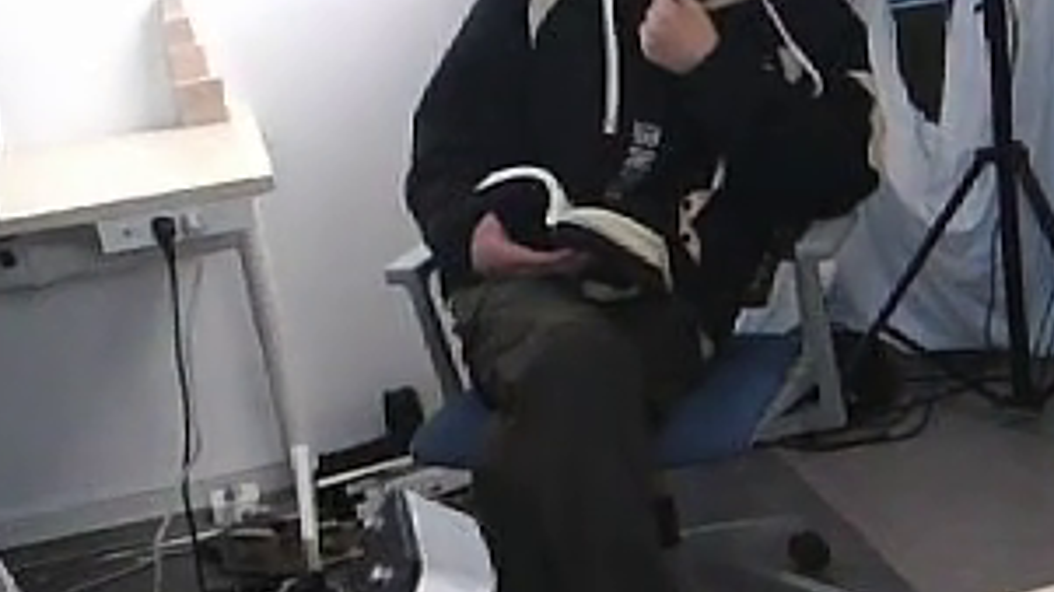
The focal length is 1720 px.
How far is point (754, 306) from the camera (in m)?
2.416
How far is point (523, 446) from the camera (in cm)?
201.6
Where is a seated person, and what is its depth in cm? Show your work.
Location: (635, 183)
Endpoints: (411, 149), (764, 285)
Size in pixels = √((764 - 411)² + (285 - 149)²) = 378 px
Physical size ≈ 51.0 cm
Distance = focal length · physical size / size in pixels = 1720 · 51.0 / 378 = 232.1 cm
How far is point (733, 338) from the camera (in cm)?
242.4
